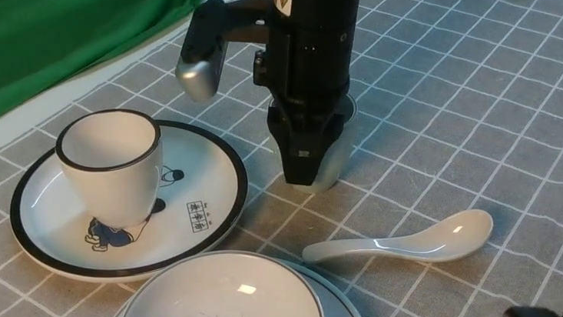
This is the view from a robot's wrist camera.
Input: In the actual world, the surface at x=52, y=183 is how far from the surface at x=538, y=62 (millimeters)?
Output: 514
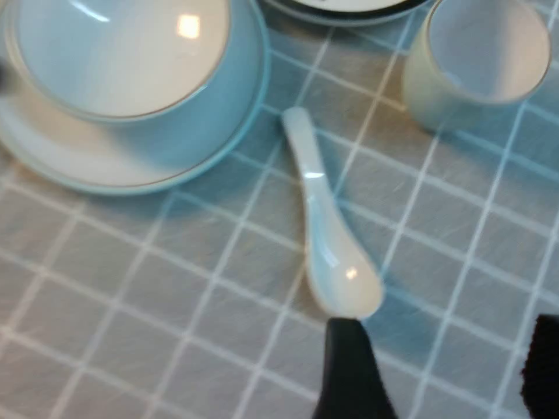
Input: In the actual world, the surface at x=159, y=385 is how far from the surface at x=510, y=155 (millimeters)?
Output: 279
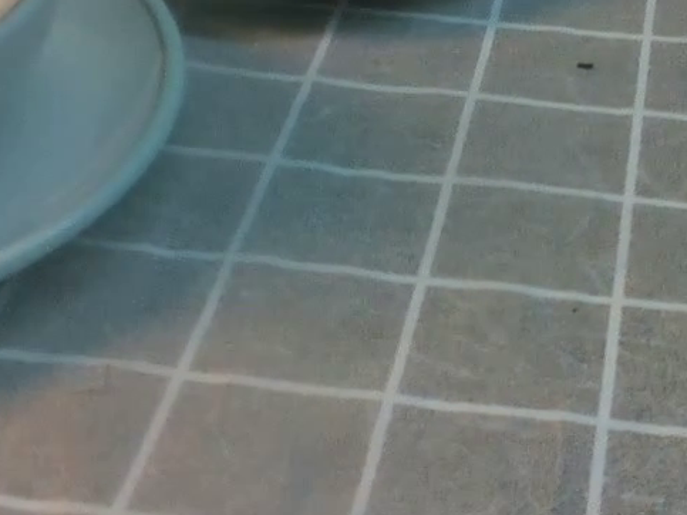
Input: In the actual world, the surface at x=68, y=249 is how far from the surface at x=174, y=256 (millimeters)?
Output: 26
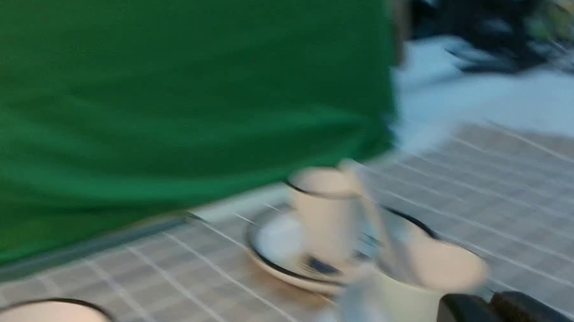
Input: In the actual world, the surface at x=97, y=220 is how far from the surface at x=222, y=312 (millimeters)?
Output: 221
